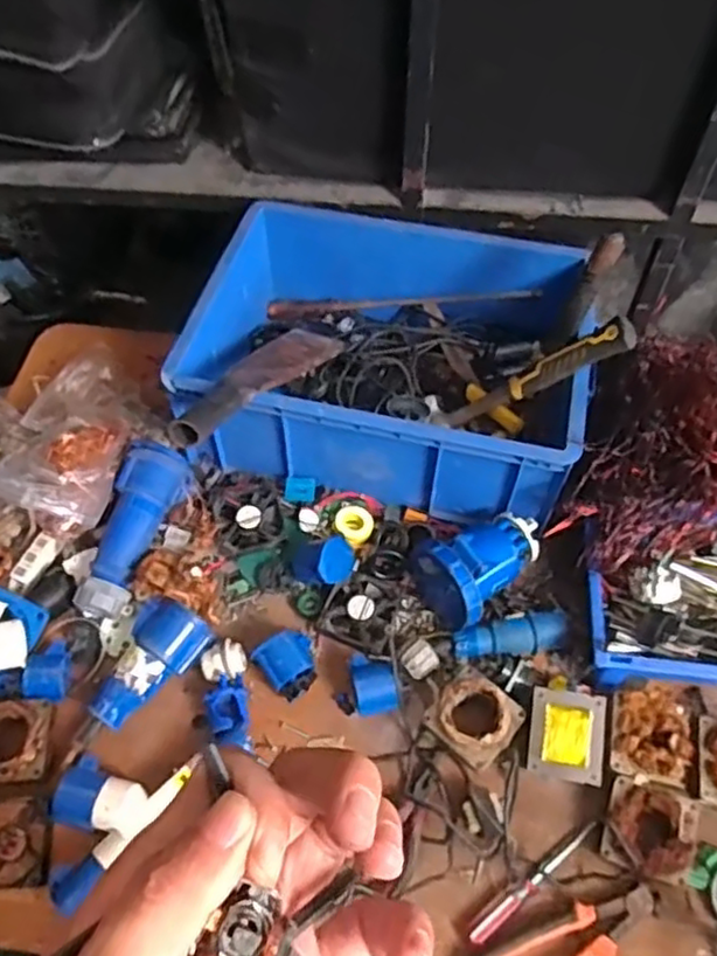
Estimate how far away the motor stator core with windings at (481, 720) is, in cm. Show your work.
Opposite edges: (441, 688), (507, 748)
Actual size across the line of sight ≈ 9.3 cm
Size in pixels = √((507 − 441)² + (748 − 688)²) = 89 px
Focal length ≈ 750 px
Depth = focal length × actual size / size in pixels = 750 × 9.3 / 89 = 78.4 cm
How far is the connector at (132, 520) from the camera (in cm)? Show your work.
Opposite edges: (168, 448), (99, 619)
Actual size across the line of sight ≈ 21.7 cm
Size in pixels = √((168 − 99)² + (619 − 448)²) = 184 px
Depth = focal length × actual size / size in pixels = 750 × 21.7 / 184 = 88.5 cm
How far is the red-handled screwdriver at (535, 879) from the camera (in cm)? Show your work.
Opposite edges: (469, 943), (592, 820)
Actual size across the line of sight ≈ 16.9 cm
Size in pixels = √((592 − 469)² + (943 − 820)²) = 174 px
Depth = focal length × actual size / size in pixels = 750 × 16.9 / 174 = 72.8 cm
